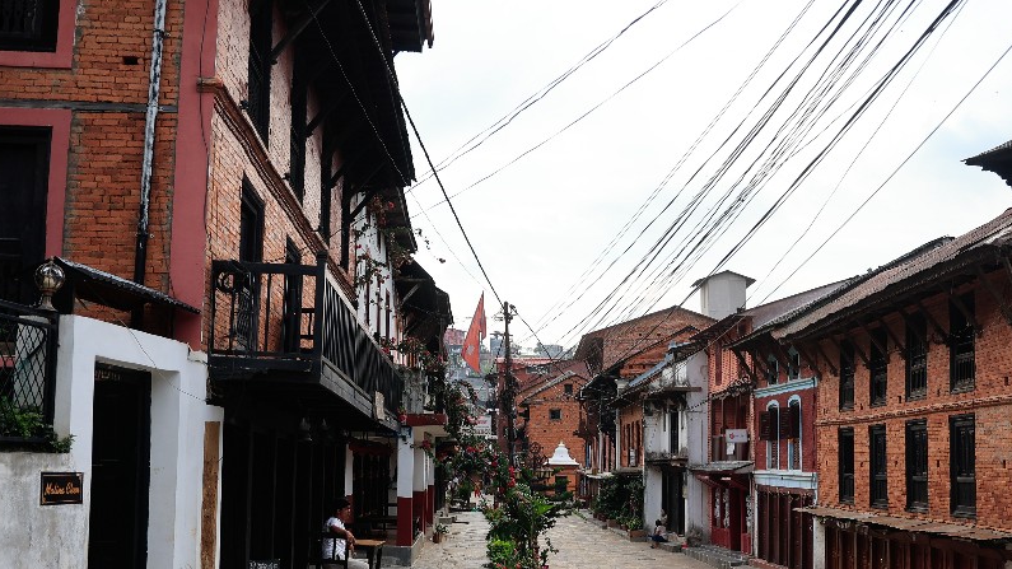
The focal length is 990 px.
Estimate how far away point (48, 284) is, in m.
7.289
